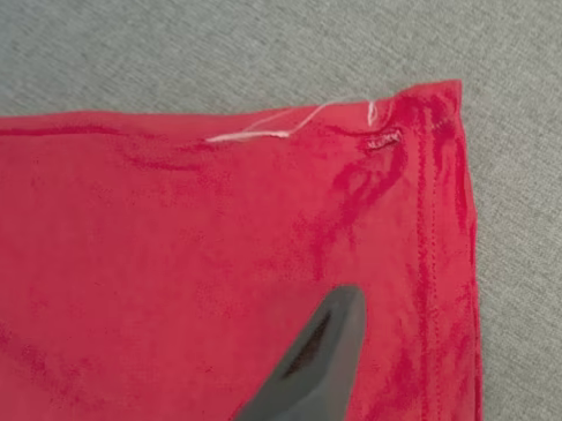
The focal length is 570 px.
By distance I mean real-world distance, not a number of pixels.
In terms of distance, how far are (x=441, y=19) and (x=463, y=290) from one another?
0.332 ft

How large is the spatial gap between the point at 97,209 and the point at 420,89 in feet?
0.39

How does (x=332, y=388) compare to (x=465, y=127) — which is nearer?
(x=332, y=388)

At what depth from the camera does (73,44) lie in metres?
0.23

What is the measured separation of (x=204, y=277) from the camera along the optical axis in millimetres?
208

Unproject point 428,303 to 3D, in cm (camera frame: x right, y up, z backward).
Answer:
(5.0, -3.2, -19.0)

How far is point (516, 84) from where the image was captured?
199 millimetres

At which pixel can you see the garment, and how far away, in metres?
[62,243], 0.220 metres

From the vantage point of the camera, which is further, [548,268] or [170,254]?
[170,254]

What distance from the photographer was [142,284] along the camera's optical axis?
0.21 metres

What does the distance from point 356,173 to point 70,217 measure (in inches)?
3.87

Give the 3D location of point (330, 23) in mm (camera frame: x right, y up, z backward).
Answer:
(18, 68, -214)

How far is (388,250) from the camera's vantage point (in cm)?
19.5

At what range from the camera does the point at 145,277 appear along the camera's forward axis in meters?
0.21

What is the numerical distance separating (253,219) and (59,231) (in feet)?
0.21

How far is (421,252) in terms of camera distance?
0.631ft

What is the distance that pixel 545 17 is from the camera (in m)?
0.20

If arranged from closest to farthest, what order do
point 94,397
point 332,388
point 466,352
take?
point 332,388 → point 466,352 → point 94,397
